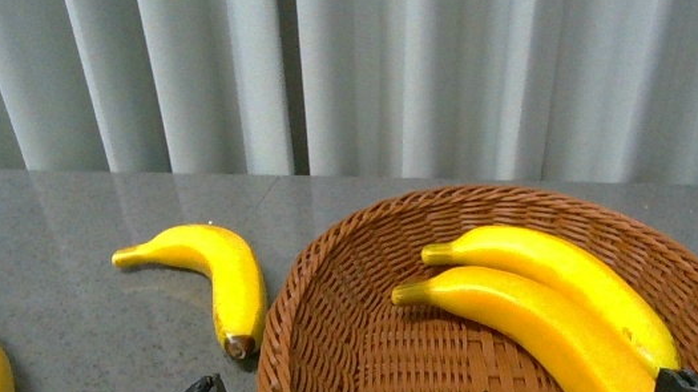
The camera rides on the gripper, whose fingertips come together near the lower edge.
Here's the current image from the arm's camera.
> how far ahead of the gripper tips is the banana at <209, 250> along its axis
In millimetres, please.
282mm.
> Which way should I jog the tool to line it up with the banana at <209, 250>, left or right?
Left.
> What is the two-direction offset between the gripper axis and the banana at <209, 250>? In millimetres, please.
Left: 142mm, down: 123mm.
